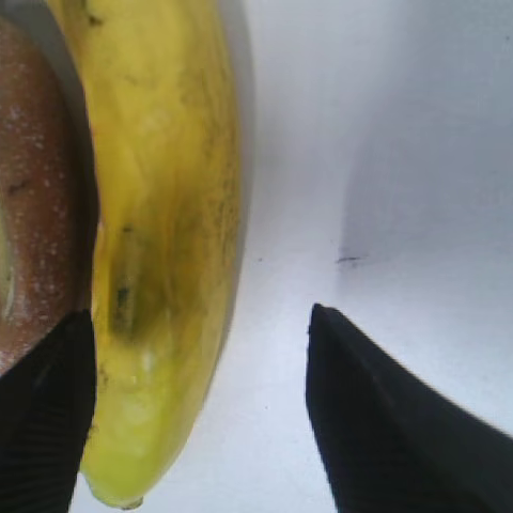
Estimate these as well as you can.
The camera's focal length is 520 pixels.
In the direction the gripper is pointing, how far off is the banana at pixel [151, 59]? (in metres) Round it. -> 0.02m.
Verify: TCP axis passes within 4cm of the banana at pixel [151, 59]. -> No.
